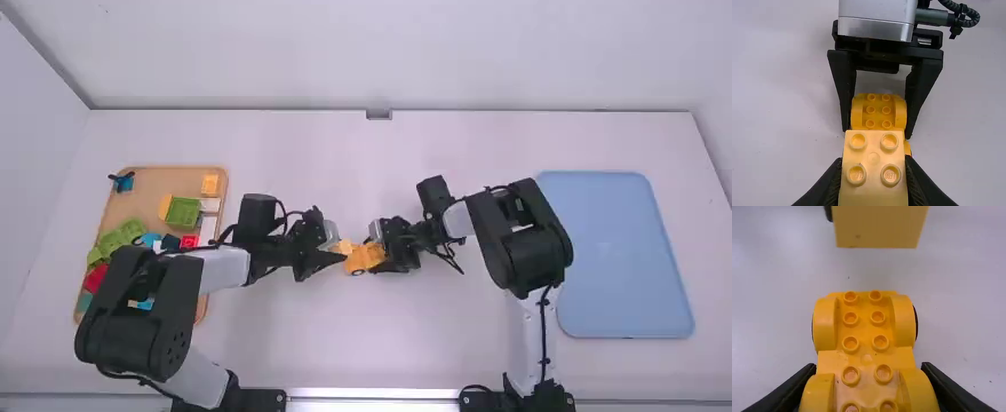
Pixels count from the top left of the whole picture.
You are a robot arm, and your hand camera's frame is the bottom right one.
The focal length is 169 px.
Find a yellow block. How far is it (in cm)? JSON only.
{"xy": [879, 228], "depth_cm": 6.1}
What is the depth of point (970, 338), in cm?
12.1
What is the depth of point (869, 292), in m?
0.108
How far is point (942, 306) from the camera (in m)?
0.137
